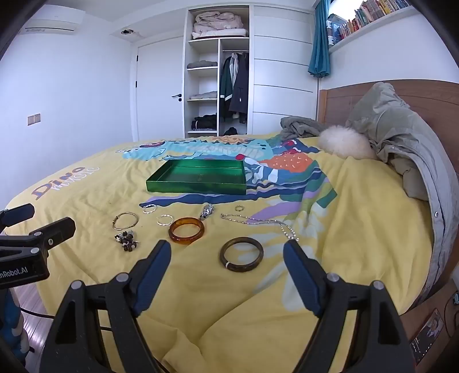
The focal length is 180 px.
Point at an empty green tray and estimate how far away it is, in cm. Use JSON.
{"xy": [198, 188], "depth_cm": 49.2}
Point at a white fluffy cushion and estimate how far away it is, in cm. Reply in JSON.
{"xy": [343, 142], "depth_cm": 50.8}
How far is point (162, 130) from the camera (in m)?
2.429
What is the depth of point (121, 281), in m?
0.064
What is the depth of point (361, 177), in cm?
32.7
